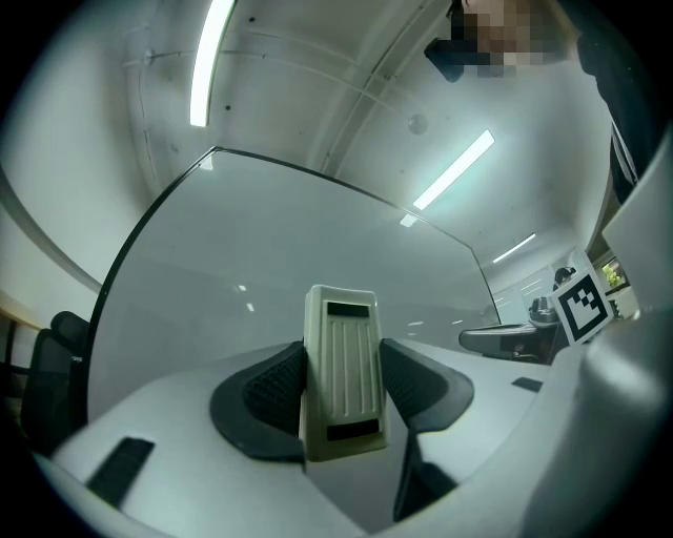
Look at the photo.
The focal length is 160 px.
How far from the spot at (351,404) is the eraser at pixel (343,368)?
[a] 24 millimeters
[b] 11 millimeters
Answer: a
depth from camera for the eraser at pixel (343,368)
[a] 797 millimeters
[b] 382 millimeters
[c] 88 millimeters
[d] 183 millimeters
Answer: c
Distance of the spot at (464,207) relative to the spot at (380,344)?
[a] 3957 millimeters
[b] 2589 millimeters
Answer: a
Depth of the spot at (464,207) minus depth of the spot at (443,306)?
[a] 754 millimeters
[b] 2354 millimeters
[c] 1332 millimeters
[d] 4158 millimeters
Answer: b
